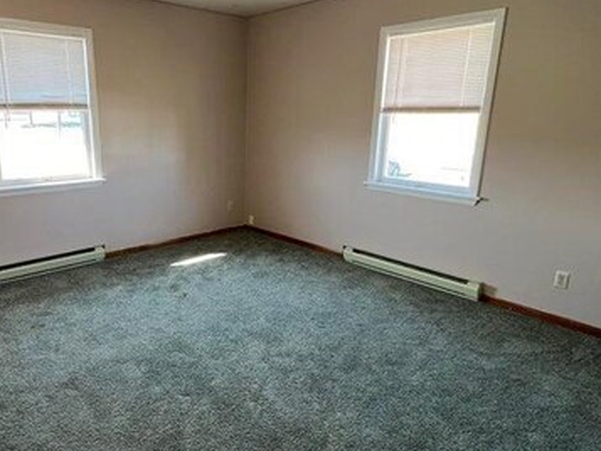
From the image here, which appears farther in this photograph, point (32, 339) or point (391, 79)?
point (391, 79)

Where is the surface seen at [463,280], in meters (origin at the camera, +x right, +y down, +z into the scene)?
(1.26, 0.44, 3.76)

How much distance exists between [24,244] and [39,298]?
68 cm

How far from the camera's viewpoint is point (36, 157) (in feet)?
11.3

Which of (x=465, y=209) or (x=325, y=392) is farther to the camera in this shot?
(x=465, y=209)

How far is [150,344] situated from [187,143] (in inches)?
100

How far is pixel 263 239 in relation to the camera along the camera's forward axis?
496cm

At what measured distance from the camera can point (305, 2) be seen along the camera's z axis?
14.0ft

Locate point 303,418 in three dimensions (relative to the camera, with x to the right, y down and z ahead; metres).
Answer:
(-0.01, 0.93, 2.11)

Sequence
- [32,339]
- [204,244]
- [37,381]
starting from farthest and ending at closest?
1. [204,244]
2. [32,339]
3. [37,381]

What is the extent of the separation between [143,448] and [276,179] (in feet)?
11.5

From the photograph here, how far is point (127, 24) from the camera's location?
149 inches

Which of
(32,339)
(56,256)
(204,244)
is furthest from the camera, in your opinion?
(204,244)

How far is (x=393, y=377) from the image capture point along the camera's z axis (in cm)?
254

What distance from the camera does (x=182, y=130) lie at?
4458mm

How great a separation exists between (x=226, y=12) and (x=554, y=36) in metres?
3.00

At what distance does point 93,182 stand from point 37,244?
754 mm

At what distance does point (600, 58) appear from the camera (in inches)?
119

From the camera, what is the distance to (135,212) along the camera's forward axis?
4.23 metres

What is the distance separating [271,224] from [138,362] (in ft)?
9.44

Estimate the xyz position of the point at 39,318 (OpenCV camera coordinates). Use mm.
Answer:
(-1845, 661, 2771)

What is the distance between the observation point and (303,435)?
201 centimetres
